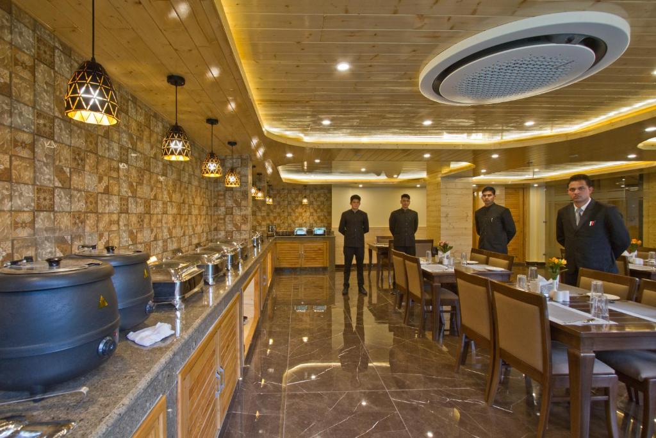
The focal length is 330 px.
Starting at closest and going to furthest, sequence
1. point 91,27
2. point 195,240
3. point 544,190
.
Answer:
point 91,27, point 195,240, point 544,190

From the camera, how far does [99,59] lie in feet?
7.09

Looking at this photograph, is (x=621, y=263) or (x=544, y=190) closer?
(x=621, y=263)

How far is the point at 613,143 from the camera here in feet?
15.6

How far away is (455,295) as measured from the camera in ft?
12.9

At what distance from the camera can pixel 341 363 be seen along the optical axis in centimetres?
316

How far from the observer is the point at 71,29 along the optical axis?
1832 millimetres

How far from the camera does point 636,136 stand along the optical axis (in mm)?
4367

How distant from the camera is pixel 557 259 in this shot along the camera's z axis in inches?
108

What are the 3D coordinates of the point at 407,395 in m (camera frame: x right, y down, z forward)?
(0.62, 1.37, 2.60)

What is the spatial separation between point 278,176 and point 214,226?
3.53 meters

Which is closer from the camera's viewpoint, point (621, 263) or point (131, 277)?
point (131, 277)

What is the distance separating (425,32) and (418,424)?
2655mm

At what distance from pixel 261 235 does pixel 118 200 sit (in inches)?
181

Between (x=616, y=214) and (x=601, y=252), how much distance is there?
1.26 feet

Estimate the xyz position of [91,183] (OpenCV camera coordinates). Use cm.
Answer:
(-158, -24, 223)

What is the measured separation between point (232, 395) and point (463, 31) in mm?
3069

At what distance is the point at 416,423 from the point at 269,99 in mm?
3235

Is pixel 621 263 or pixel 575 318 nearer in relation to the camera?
pixel 575 318

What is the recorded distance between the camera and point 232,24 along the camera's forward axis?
2.19 m

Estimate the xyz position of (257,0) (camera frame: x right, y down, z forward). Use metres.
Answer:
(-0.41, -1.28, 1.95)

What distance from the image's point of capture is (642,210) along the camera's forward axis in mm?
8055

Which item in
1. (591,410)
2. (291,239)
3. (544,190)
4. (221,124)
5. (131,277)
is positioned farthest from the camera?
(544,190)
